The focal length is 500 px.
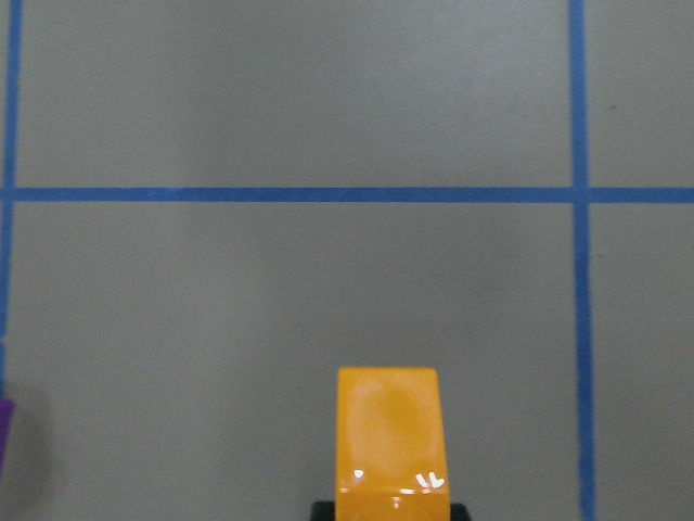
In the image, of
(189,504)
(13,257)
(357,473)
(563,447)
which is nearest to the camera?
(357,473)

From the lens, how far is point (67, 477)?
33.9 centimetres

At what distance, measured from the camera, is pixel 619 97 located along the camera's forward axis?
12.49 inches

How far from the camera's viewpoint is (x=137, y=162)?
35.0cm

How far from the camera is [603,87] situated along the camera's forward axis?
319 millimetres

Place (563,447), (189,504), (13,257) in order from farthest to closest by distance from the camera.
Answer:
(13,257)
(189,504)
(563,447)

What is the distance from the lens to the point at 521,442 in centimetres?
30.8

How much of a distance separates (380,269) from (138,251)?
0.167m

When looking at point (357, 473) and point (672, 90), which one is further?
point (672, 90)

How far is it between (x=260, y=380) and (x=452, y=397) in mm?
124

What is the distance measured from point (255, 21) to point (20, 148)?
193 millimetres

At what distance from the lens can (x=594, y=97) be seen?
319 millimetres

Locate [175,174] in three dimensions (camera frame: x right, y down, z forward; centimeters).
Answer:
(-11.9, -5.8, 34.6)

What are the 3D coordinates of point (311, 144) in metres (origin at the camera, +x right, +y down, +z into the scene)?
(-0.025, -0.076, 0.336)

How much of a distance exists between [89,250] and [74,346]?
0.067 metres

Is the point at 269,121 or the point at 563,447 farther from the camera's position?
the point at 269,121

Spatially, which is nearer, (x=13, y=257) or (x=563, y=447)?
(x=563, y=447)

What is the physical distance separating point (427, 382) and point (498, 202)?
0.190 meters

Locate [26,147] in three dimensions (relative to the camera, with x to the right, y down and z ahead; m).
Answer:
(-0.232, -0.080, 0.360)

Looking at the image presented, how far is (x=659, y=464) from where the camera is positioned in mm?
299

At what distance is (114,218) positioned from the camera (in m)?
0.350

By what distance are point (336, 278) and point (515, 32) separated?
0.199m

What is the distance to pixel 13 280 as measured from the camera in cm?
35.5
